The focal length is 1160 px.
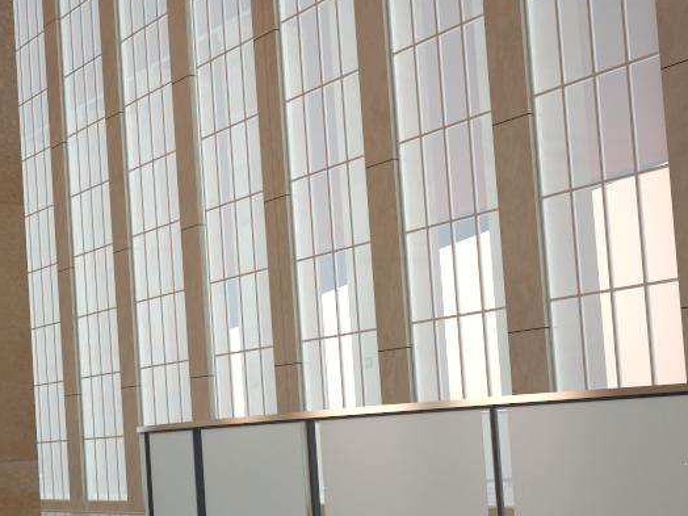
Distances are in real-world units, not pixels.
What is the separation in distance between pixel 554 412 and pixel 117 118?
20.1 metres

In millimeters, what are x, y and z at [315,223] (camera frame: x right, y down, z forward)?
(-581, -679, 23780)

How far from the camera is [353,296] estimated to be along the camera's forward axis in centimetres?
2277

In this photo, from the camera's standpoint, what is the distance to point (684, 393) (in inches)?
473

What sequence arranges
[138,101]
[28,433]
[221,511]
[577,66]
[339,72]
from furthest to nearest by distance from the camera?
[138,101], [339,72], [577,66], [221,511], [28,433]

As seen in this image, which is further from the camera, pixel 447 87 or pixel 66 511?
pixel 66 511

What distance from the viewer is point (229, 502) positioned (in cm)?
1479

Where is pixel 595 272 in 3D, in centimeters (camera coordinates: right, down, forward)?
(390, 24, 1834)

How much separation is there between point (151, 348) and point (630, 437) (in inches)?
719

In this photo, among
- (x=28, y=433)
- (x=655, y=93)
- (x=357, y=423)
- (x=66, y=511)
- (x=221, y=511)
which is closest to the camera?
(x=28, y=433)

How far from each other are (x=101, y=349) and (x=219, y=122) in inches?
303

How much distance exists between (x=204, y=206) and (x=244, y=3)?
181 inches

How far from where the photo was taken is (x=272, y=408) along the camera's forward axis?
2468 centimetres

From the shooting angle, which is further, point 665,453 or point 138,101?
point 138,101

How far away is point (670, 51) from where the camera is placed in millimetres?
17373

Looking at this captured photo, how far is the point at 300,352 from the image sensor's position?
2392 centimetres

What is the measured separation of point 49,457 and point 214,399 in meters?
8.93

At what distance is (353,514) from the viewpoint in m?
13.2

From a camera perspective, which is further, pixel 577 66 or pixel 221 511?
pixel 577 66

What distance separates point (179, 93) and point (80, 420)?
31.5ft

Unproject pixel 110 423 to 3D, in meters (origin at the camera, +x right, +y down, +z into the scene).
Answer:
(-6.14, 4.35, 30.12)

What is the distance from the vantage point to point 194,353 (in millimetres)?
26826

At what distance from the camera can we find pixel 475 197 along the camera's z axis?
2036 cm
